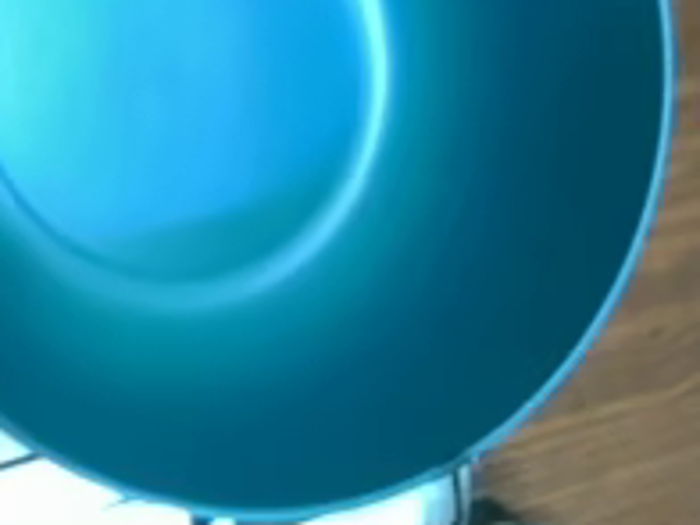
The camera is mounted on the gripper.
Question: Need depth of the surface at [12, 466] from the camera. Report lengths in millimeters.
Answer: 266 mm

Question: the surface at [376, 108] vs the surface at [576, 383], which is further away
Answer: the surface at [576, 383]

Question: What's the as-the-crow-flies distance from the surface at [41, 223] to the surface at [630, 366]? Report lengths in millimeters.
Answer: 204 mm

Question: Where along the depth axis is the surface at [41, 223], counting from the camera? Report lengths in millimeters.
Answer: 250 mm

Question: Which object, the surface at [630, 366] or the surface at [508, 258], has more distance to the camera?
Answer: the surface at [630, 366]

Question: Where along the depth axis is the surface at [319, 405], counting from the camera? Report lengths in millimeters.
Answer: 249 mm

